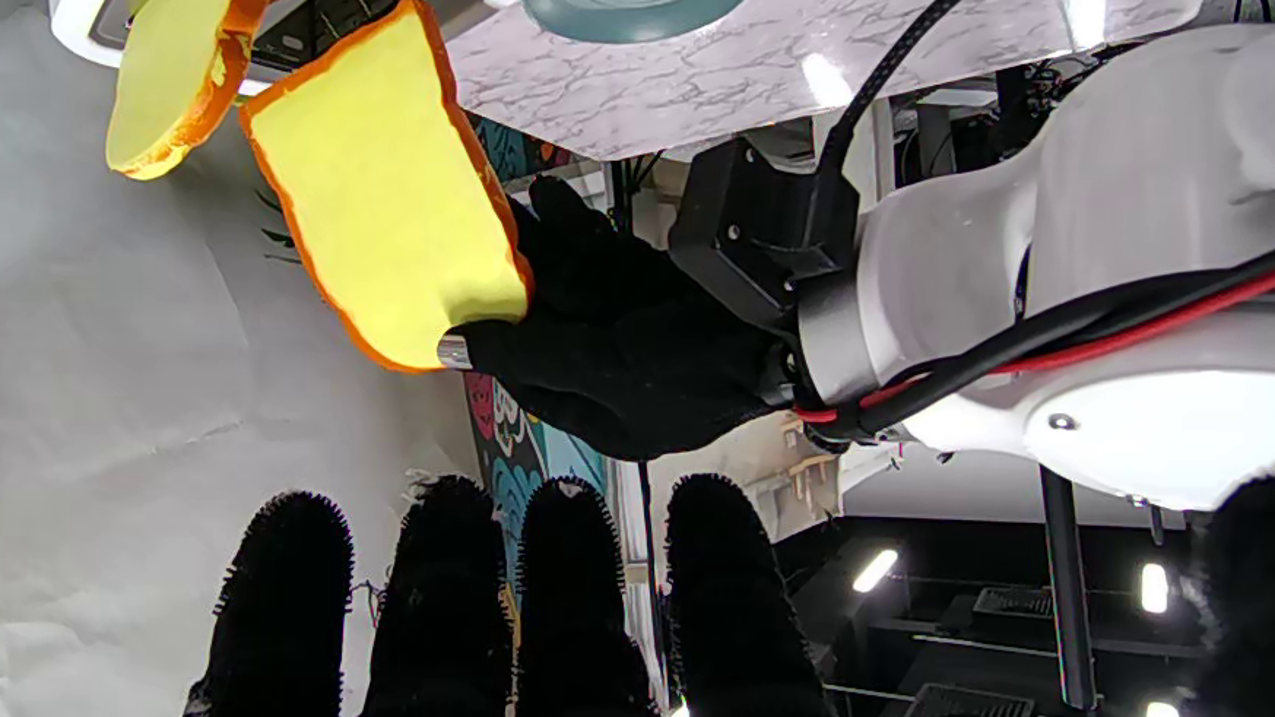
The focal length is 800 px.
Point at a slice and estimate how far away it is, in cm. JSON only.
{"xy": [399, 216], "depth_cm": 30.8}
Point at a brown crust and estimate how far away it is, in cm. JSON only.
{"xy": [412, 5], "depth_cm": 26.9}
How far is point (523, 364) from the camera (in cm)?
30.8
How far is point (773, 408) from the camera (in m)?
0.291
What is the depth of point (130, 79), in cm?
28.9
